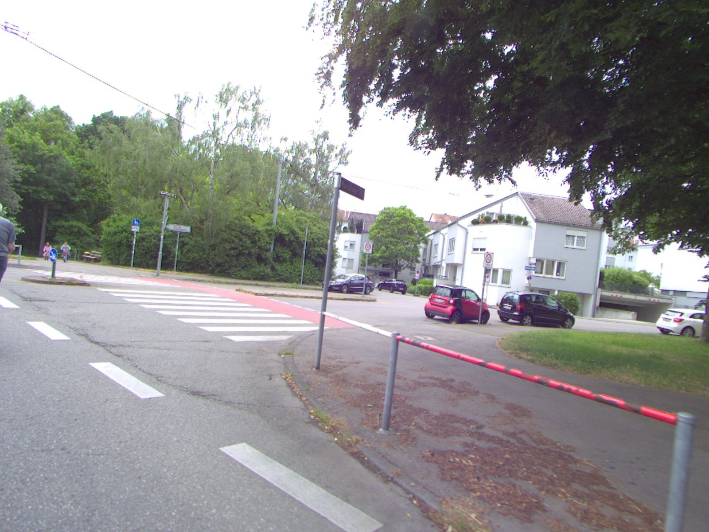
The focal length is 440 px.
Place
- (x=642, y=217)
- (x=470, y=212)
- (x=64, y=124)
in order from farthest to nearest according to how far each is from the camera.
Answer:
(x=64, y=124)
(x=470, y=212)
(x=642, y=217)

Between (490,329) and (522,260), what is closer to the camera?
(490,329)

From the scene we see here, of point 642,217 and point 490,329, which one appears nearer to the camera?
point 642,217

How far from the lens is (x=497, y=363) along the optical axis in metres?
8.69

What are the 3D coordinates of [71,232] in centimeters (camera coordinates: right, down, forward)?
(-2484, -280, 3967)

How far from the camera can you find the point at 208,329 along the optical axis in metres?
9.49

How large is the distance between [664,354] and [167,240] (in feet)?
87.8

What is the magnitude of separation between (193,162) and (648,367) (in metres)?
27.5

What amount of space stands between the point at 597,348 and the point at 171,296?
42.5 feet

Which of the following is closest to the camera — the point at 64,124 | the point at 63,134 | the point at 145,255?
the point at 145,255

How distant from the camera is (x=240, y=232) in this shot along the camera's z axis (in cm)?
3104

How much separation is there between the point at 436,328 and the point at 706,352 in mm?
8230

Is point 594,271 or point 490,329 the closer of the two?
point 490,329

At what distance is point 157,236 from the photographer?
28.3m

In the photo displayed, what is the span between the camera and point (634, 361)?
31.2 ft

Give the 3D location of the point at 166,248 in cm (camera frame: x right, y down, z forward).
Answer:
(-1194, -102, 2840)

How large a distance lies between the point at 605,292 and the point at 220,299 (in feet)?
113

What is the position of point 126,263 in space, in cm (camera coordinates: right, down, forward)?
(-1527, -14, 3013)

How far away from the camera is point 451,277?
47.8 meters

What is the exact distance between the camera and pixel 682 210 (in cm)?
1350

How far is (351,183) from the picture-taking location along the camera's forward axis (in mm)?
7185

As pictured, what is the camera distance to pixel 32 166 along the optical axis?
39.0 metres

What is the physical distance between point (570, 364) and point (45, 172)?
144 feet
